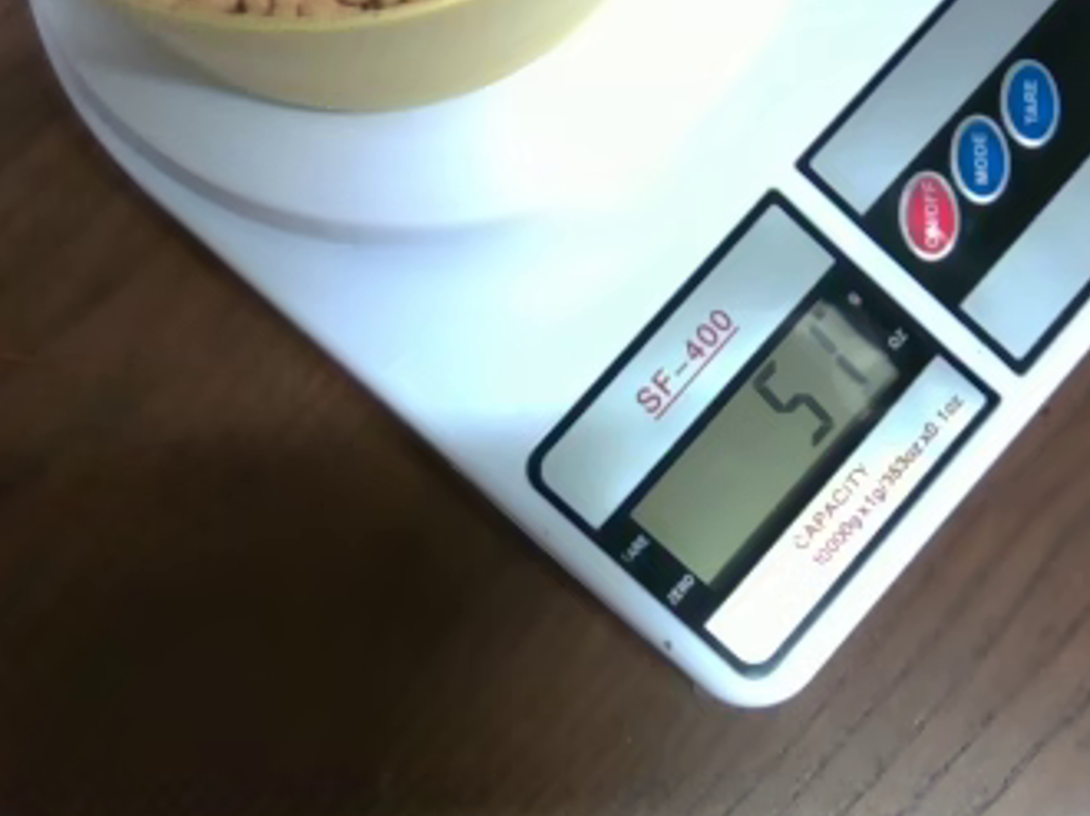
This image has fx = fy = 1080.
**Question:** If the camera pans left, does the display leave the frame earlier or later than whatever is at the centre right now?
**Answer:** earlier

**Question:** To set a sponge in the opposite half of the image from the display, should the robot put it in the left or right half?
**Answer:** left

